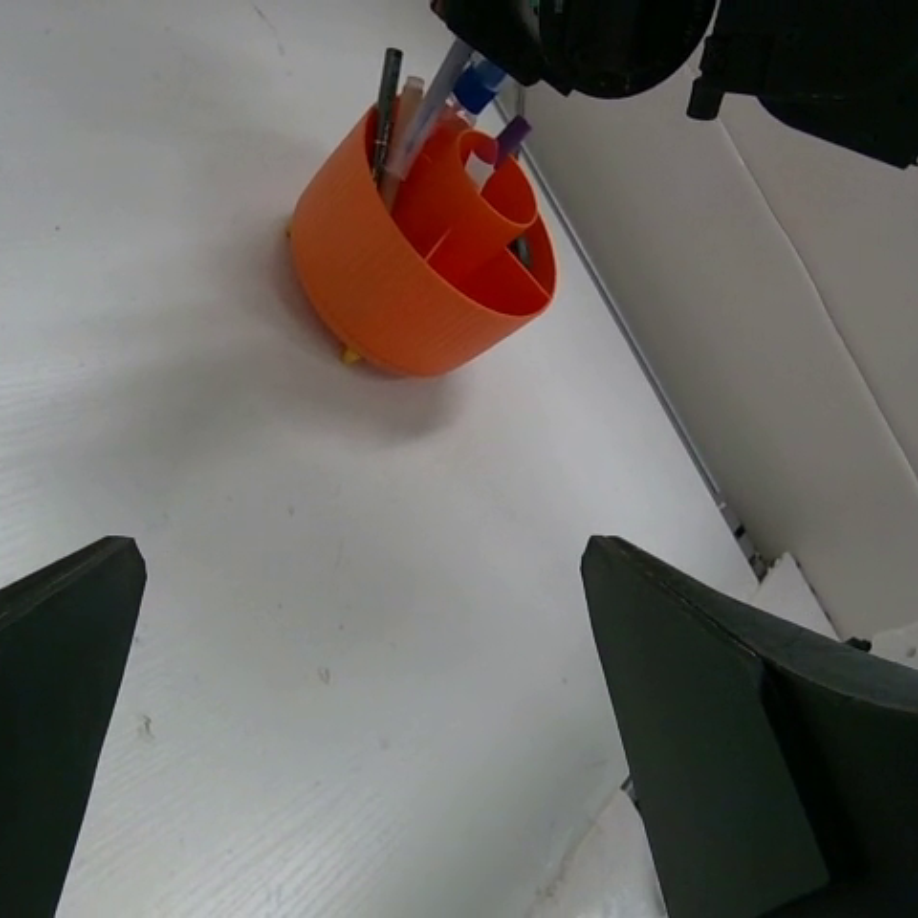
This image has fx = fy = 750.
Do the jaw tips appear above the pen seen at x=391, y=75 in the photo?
No.
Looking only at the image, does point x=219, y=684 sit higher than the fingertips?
No.
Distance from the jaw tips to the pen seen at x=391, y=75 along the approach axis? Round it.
32 cm.
